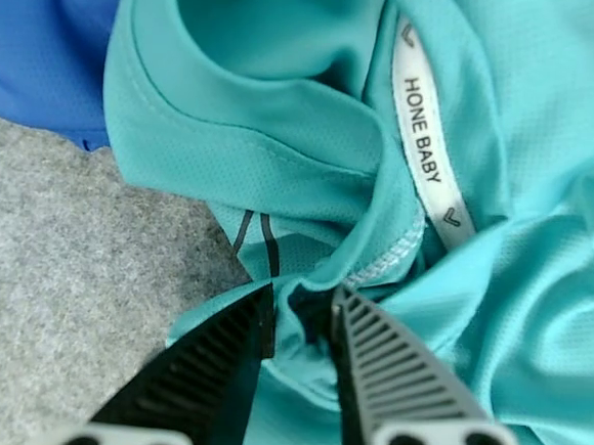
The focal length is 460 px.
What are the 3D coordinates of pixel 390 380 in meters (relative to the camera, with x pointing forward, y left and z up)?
(0.091, -0.018, -0.031)

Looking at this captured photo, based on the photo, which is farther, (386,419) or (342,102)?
(342,102)

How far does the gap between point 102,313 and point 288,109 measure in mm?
99

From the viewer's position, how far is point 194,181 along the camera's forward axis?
0.419 feet

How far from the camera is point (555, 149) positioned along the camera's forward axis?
0.393ft

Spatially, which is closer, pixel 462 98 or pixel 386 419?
pixel 386 419

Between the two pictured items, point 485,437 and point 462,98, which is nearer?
point 485,437

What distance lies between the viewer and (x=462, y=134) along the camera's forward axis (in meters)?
0.123

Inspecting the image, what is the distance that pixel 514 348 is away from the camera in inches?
5.26

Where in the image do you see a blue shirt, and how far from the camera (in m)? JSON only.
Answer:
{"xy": [33, 54], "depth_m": 0.121}

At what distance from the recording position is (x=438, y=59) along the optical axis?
4.56 inches

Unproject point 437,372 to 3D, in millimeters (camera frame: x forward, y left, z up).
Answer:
(93, -28, -30)

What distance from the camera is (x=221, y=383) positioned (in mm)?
93

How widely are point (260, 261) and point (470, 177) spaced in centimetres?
6.4

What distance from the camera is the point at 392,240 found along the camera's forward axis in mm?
124

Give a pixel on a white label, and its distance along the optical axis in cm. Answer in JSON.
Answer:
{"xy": [426, 137], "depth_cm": 12.5}

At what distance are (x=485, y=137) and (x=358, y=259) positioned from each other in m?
0.045

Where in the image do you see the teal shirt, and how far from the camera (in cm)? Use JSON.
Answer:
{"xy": [481, 312], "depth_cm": 13.7}

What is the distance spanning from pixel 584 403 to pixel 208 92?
5.10 inches

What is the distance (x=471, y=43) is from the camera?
0.114 m
